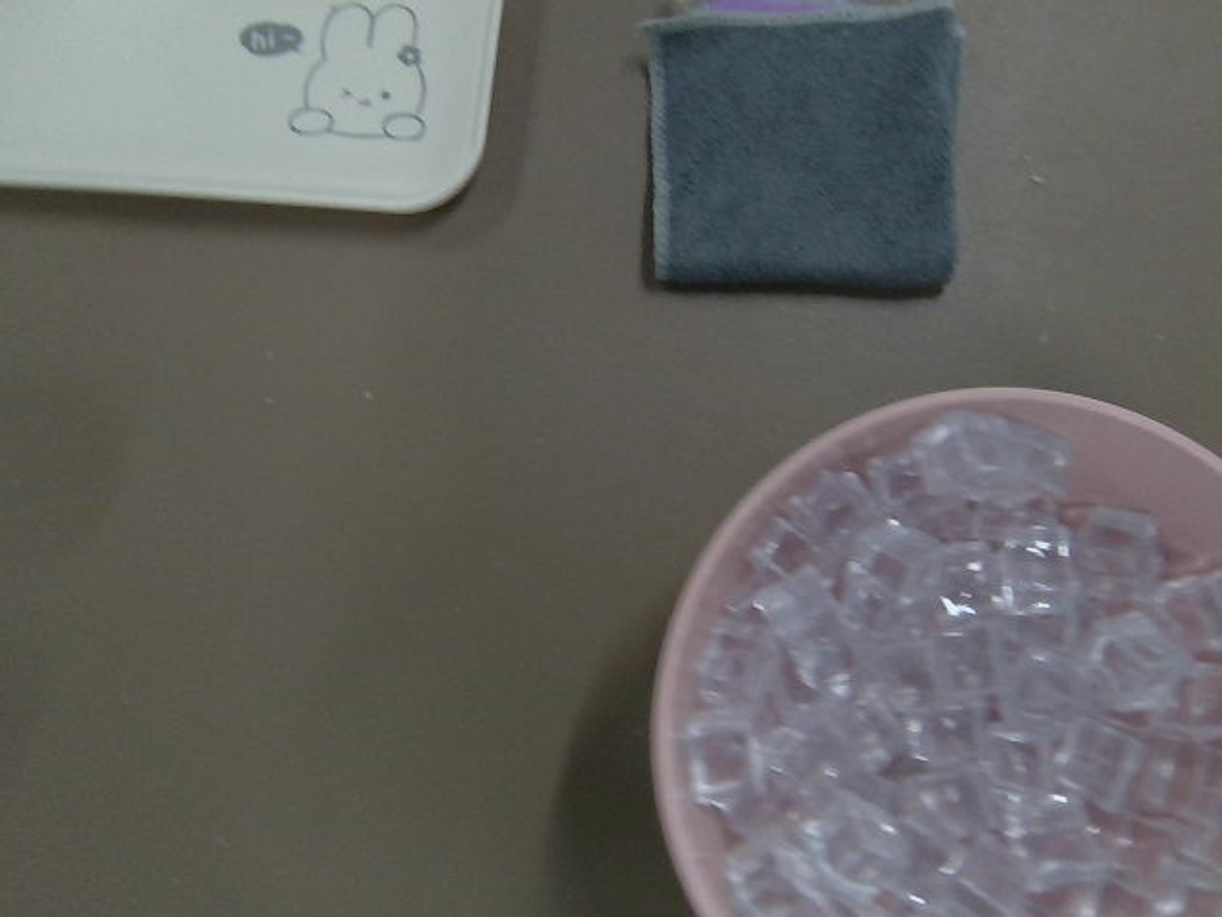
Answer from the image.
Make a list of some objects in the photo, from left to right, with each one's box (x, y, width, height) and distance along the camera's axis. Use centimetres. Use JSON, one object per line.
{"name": "white tray", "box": [0, 0, 502, 212], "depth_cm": 38.6}
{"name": "gray cloth", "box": [643, 0, 317, 292], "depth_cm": 36.7}
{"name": "pink bowl", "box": [651, 388, 571, 529], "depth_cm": 27.0}
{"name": "clear plastic ice cube", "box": [685, 711, 75, 95], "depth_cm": 28.5}
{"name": "clear plastic ice cube", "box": [789, 472, 97, 107], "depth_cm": 29.1}
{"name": "clear plastic ice cube", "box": [842, 522, 96, 114], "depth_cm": 29.6}
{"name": "clear plastic ice cube", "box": [867, 640, 72, 71], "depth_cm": 29.9}
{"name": "clear plastic ice cube", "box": [901, 768, 94, 71], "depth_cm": 29.1}
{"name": "clear plastic ice cube", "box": [903, 705, 82, 61], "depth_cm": 29.7}
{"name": "clear plastic ice cube", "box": [913, 411, 158, 95], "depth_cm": 27.9}
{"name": "clear plastic ice cube", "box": [920, 543, 84, 89], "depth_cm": 29.7}
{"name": "clear plastic ice cube", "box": [934, 625, 67, 74], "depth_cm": 29.9}
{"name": "clear plastic ice cube", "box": [995, 787, 91, 52], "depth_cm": 28.9}
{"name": "clear plastic ice cube", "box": [1002, 651, 84, 79], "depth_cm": 29.4}
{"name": "clear plastic ice cube", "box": [1020, 825, 89, 67], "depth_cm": 28.3}
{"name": "clear plastic ice cube", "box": [1054, 718, 90, 94], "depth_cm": 28.7}
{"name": "clear plastic ice cube", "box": [1073, 506, 92, 90], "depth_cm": 28.8}
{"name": "clear plastic ice cube", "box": [1086, 611, 105, 102], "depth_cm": 28.6}

